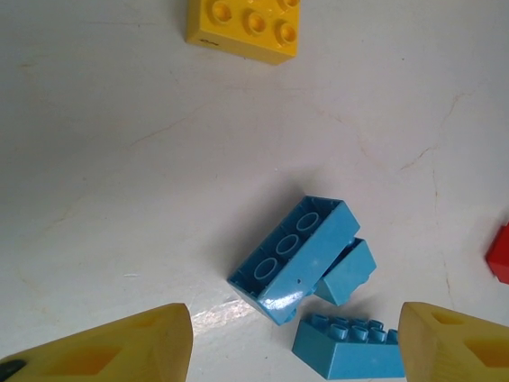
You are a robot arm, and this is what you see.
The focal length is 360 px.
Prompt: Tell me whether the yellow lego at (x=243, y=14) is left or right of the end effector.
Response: left

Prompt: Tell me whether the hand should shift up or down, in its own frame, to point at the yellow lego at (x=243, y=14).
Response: up

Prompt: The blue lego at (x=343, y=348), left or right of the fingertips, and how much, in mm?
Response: 26 to the right

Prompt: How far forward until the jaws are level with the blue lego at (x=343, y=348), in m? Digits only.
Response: 0.06

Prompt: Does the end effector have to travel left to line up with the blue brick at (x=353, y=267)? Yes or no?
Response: No.

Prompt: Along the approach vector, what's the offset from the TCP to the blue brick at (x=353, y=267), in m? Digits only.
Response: 0.08

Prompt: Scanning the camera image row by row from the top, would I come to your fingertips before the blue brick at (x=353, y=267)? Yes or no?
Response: No.

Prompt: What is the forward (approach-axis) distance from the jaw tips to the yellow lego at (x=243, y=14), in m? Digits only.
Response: 0.10

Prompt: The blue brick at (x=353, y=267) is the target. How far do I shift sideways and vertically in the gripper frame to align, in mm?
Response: 31 to the right and 41 down

